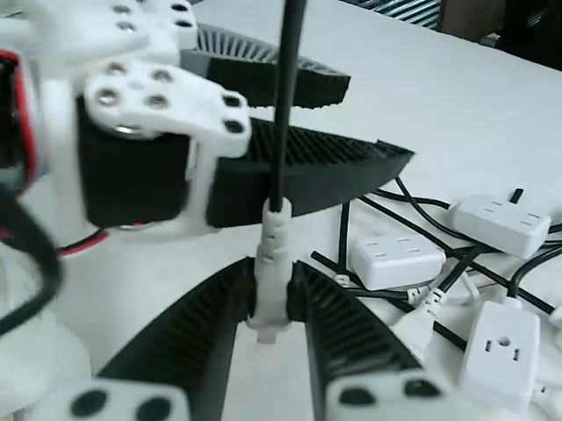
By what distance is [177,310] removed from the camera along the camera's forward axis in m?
0.101

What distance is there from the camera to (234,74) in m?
0.128

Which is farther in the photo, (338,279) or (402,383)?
(338,279)

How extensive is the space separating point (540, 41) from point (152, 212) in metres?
0.684

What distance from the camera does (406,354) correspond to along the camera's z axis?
86 millimetres

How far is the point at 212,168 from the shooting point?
95 millimetres

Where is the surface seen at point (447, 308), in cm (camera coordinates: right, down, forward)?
(9.5, 5.8, 23.7)

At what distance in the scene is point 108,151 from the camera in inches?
3.30

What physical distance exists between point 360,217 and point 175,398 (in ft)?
0.758

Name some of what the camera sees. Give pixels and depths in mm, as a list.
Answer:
- white plug [270, 284]: 120 mm

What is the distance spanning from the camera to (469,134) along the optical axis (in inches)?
13.85

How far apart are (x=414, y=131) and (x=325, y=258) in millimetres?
168

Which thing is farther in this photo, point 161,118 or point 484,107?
point 484,107

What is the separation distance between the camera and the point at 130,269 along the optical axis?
26.5 centimetres

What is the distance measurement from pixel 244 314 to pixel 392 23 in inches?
20.04

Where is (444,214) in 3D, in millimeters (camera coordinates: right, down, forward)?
(114, 3, 288)

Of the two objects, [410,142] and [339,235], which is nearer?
[339,235]

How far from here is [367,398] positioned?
0.072 meters
